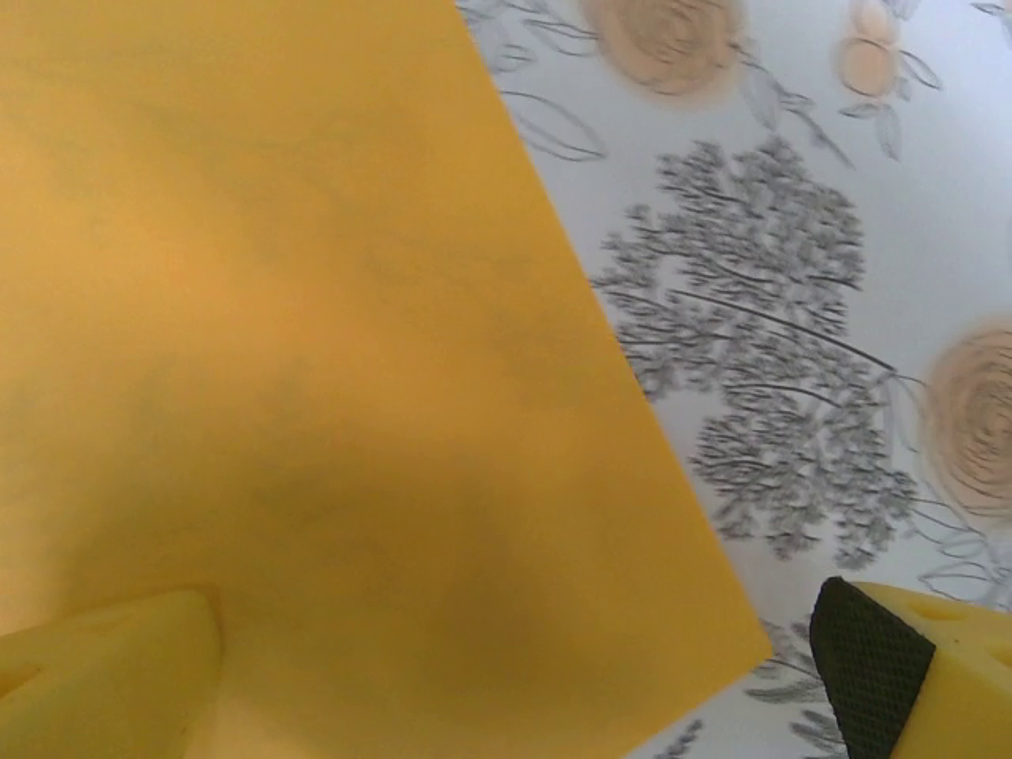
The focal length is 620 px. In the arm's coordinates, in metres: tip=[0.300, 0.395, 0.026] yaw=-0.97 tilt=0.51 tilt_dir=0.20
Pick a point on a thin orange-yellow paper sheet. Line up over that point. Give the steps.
Thin orange-yellow paper sheet: pixel (318, 386)
Spot straight below the gripper: (503, 592)
Offset right in the image ~ -0.030 m
Offset up in the image ~ 0.035 m
Image right, in the arm's axes = (cos(yaw), sin(yaw)) = (cos(-0.97), sin(-0.97)) = (0.565, -0.825)
Image up, in the arm's axes = (-sin(yaw), cos(yaw)) = (0.825, 0.565)
Move = offset right * image right + offset up * image up = -0.030 * (0.565, -0.825) + 0.035 * (0.825, 0.565) = (0.012, 0.045) m
Target = tip + move = (0.300, 0.395) + (0.012, 0.045) = (0.312, 0.440) m
Length of the move = sqrt(0.012**2 + 0.045**2) = 0.047 m
Lined up before moving (within 0.02 m)? 0.047 >= 0.02, so no
